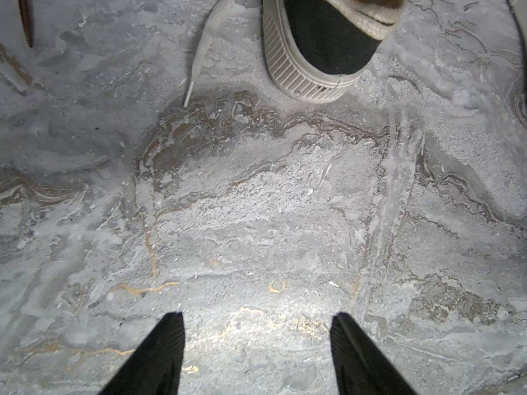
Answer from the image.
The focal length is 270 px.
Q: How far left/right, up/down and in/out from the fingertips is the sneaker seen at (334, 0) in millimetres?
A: right by 44 millimeters, up by 105 millimeters, forward by 119 millimeters
